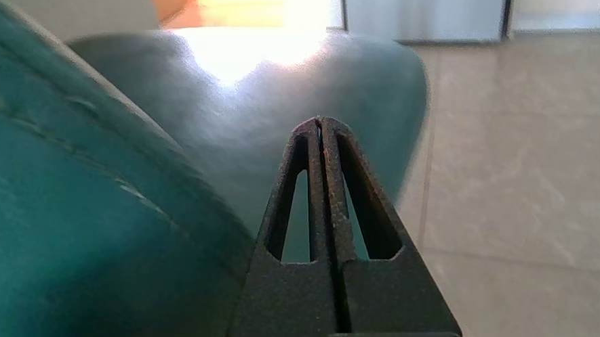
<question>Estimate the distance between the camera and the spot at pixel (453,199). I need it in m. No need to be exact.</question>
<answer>1.1</answer>
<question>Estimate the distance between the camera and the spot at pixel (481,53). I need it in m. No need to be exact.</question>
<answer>1.7</answer>
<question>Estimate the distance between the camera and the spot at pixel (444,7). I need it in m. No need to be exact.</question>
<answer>1.7</answer>
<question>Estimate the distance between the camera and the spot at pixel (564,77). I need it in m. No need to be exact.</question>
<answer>1.5</answer>
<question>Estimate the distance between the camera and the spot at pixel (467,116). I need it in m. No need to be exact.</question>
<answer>1.4</answer>
